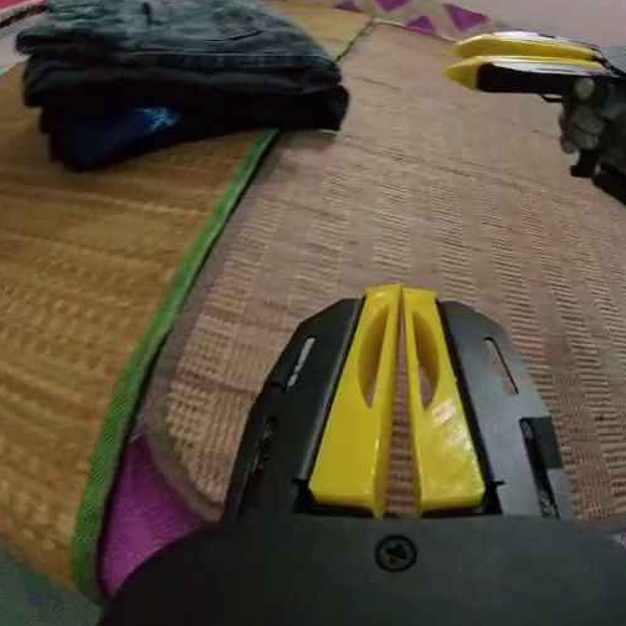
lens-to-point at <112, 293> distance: 0.24 m
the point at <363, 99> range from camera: 0.53 m
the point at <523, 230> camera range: 0.35 m
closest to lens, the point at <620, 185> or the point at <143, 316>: the point at <143, 316>
